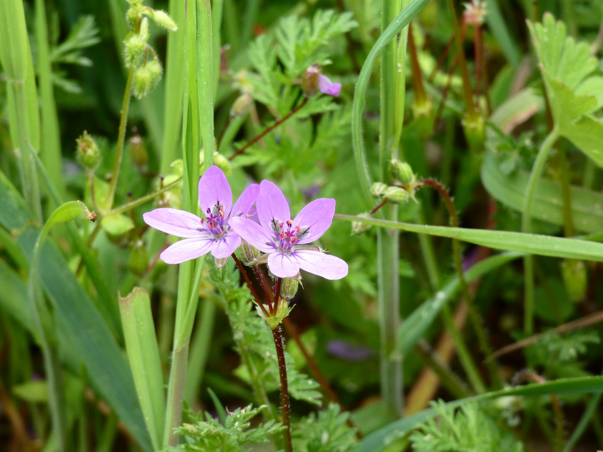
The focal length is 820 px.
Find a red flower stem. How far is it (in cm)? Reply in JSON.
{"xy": [269, 129], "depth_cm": 13.1}
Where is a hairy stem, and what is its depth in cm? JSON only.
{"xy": [529, 227], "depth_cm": 13.2}
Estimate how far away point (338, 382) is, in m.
0.169
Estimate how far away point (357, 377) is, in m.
0.166
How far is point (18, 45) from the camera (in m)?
0.118
